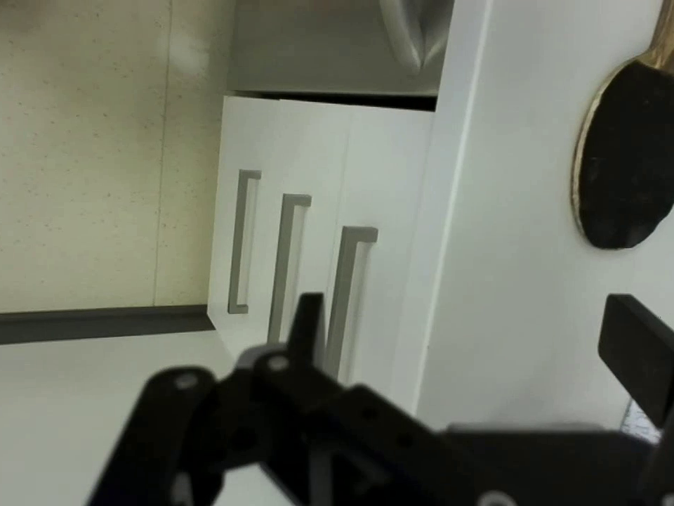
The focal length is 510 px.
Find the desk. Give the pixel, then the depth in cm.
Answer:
(510, 281), 41.4 cm

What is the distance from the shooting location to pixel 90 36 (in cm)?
99.6

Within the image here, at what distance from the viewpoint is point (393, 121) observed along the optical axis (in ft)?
1.493

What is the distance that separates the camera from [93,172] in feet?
3.473

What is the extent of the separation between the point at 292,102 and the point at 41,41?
585mm

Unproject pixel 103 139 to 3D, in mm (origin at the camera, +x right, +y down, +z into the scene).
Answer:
(-461, -225, 1049)

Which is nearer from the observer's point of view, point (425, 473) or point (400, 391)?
point (425, 473)

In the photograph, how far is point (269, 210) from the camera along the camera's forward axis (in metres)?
0.773

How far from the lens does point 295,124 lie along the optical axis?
679mm

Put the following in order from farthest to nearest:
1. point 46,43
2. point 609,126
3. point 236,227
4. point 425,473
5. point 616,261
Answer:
point 46,43 → point 236,227 → point 616,261 → point 609,126 → point 425,473

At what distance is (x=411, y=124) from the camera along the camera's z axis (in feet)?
1.408

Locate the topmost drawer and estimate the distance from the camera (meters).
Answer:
[390, 225], 0.456 meters

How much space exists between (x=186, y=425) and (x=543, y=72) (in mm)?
366

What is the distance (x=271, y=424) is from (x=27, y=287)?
1130mm

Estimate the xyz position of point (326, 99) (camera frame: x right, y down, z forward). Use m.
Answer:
(-0.013, -0.188, 0.634)

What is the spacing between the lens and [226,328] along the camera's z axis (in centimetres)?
102.8

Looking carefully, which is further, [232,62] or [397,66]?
[232,62]

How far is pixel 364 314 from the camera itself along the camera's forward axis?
1.633ft

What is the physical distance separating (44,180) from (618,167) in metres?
1.005
